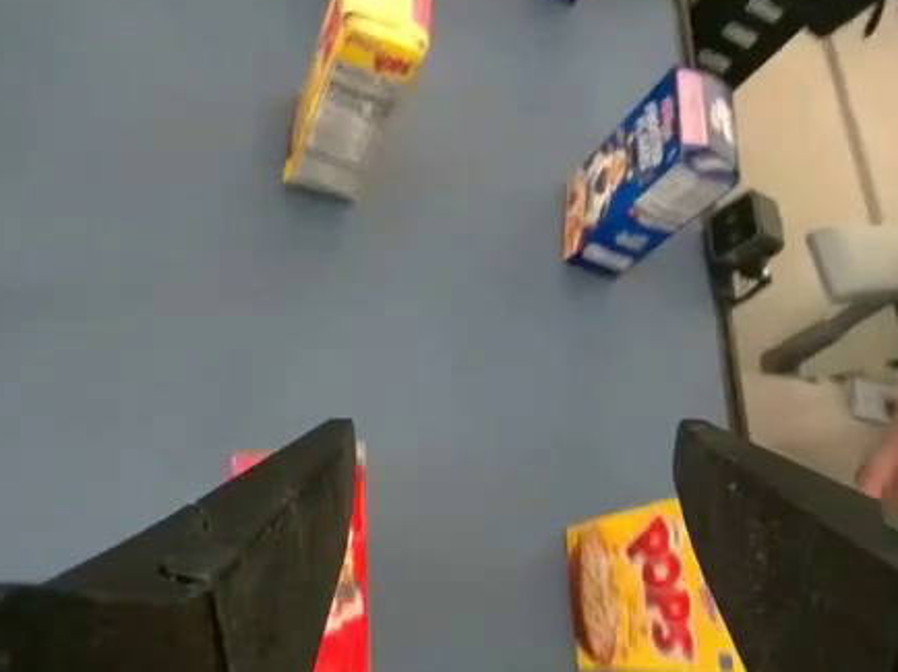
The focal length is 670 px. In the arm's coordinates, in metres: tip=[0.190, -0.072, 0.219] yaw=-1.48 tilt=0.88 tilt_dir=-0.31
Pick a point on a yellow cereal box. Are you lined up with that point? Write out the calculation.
Yellow cereal box: pixel (379, 13)
Going straight down, the gripper lands at: (266, 575)
Error right in the picture ≈ 0.001 m
Error up in the picture ≈ 0.219 m
Picture right, in the arm's axes = (cos(yaw), sin(yaw)) = (cos(-1.48), sin(-1.48)) = (0.091, -0.996)
Picture up, in the arm's axes = (-sin(yaw), cos(yaw)) = (0.996, 0.091)
Move = error right · picture right + error up · picture up = 0.001 · (0.091, -0.996) + 0.219 · (0.996, 0.091) = (0.218, 0.019) m
Target = tip + move = (0.190, -0.072) + (0.218, 0.019) = (0.408, -0.053) m
Length of the move = √(0.218² + 0.019²) = 0.219 m
Lined up (within 0.02 m)? 0.219 ≥ 0.02, so no
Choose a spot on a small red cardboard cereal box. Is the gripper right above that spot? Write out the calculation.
Small red cardboard cereal box: pixel (352, 658)
Going straight down, the gripper lands at: (266, 575)
Error right in the picture ≈ 0.011 m
Error up in the picture ≈ -0.032 m
Picture right, in the arm's axes = (cos(yaw), sin(yaw)) = (cos(-1.48), sin(-1.48)) = (0.091, -0.996)
Picture up, in the arm's axes = (-sin(yaw), cos(yaw)) = (0.996, 0.091)
Move = error right · picture right + error up · picture up = 0.011 · (0.091, -0.996) + (-0.032) · (0.996, 0.091) = (-0.031, -0.014) m
Target = tip + move = (0.190, -0.072) + (-0.031, -0.014) = (0.159, -0.086) m
Length of the move = √((-0.031)² + (-0.014)²) = 0.034 m
Lined up (within 0.02 m)? 0.034 ≥ 0.02, so no
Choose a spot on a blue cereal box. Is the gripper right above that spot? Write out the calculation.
Blue cereal box: pixel (661, 170)
Going straight down, the gripper lands at: (266, 575)
Error right in the picture ≈ 0.170 m
Error up in the picture ≈ 0.206 m
Picture right, in the arm's axes = (cos(yaw), sin(yaw)) = (cos(-1.48), sin(-1.48)) = (0.091, -0.996)
Picture up, in the arm's axes = (-sin(yaw), cos(yaw)) = (0.996, 0.091)
Move = error right · picture right + error up · picture up = 0.170 · (0.091, -0.996) + 0.206 · (0.996, 0.091) = (0.221, -0.151) m
Target = tip + move = (0.190, -0.072) + (0.221, -0.151) = (0.411, -0.223) m
Length of the move = √(0.221² + (-0.151)²) = 0.268 m
Lined up (within 0.02 m)? 0.268 ≥ 0.02, so no
